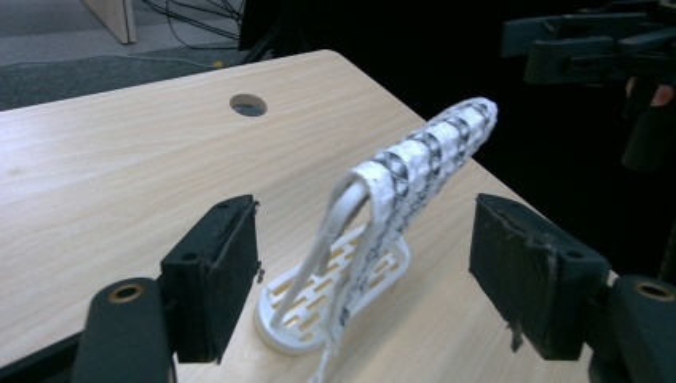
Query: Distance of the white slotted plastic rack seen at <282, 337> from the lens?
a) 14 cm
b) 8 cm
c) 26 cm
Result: c)
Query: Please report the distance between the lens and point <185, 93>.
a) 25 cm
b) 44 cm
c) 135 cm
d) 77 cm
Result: b)
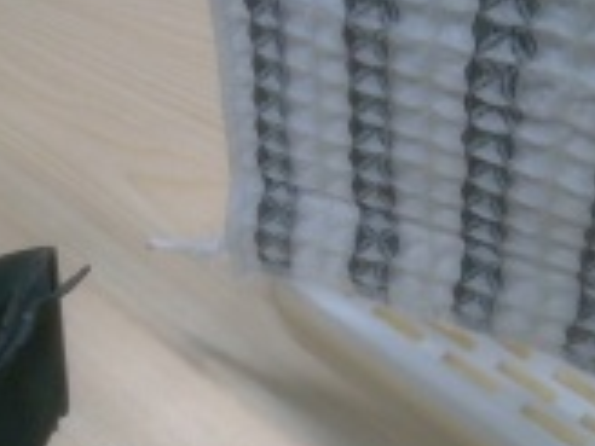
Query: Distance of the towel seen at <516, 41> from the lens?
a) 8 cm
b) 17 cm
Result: b)
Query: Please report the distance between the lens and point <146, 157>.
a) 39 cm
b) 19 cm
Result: a)
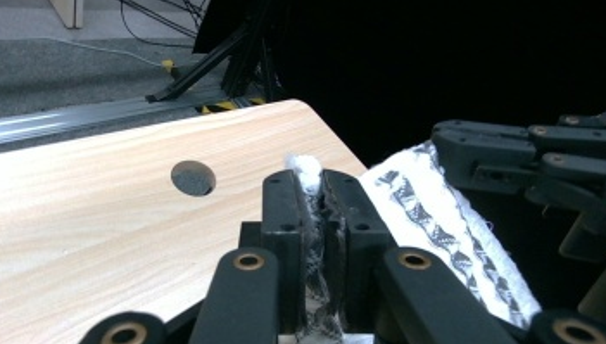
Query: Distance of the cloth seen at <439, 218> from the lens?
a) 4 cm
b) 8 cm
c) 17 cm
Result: c)
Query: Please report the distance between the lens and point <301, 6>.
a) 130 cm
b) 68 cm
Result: a)
